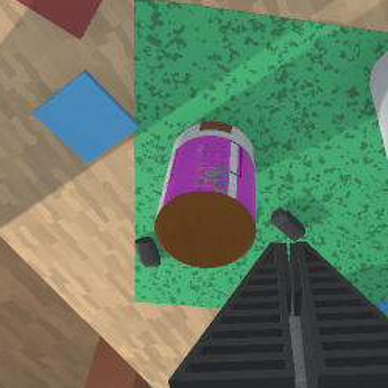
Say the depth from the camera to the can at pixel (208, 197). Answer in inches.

I'd say 13.0in.

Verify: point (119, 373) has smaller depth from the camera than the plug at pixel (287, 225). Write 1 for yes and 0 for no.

0

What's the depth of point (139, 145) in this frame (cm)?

The depth is 44.0cm.

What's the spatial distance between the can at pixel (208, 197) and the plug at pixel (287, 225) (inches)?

About 6.0in apart.

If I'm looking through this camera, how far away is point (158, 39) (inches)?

Approximately 14.9in.

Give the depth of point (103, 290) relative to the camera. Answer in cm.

Close to 56.2cm.

